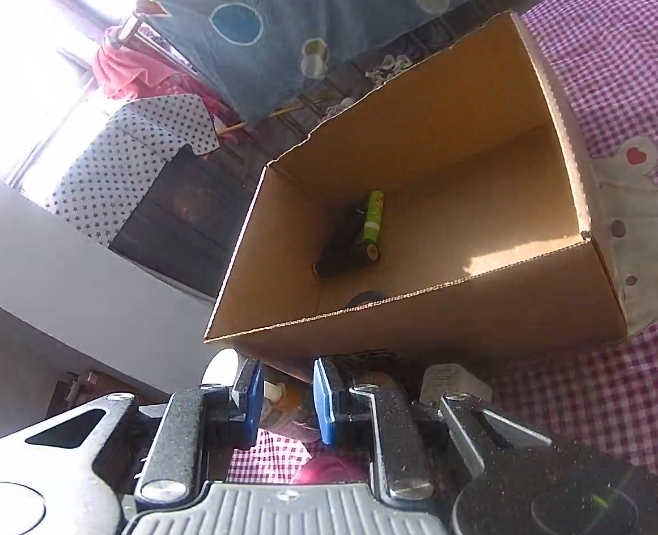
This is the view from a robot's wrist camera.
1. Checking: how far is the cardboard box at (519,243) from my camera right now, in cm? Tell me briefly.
It's 29.2 centimeters away.
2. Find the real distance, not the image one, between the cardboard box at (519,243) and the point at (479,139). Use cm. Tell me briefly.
I'd say 11.5 centimeters.
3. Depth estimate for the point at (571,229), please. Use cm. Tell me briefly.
26.2 centimeters or so.
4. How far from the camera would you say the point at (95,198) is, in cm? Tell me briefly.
It's about 102.2 centimeters away.
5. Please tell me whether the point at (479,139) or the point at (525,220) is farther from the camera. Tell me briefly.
That would be the point at (479,139).
